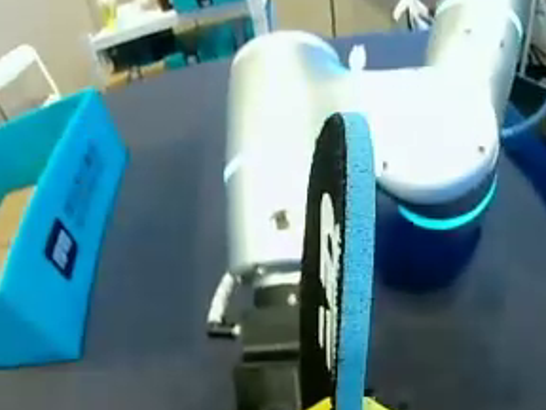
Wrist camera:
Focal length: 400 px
Is the point at [213, 27] nearer to the point the photo was taken from than the dark label located at [63, 247]? (yes/no) Answer: no
What's the z-distance of the point at [304, 8] from the camera? (Unit: centimeters) Tell me briefly. Answer: Looks like 200.5 cm.
Does the point at [97, 238] lie farther from the camera than the point at [469, 287]? (yes/no) Answer: yes
Distance from the point at [97, 238] to the dark label located at [63, 247]? (Unit: centimeters) Tell me briefly. Answer: Somewhere around 8.3 cm.
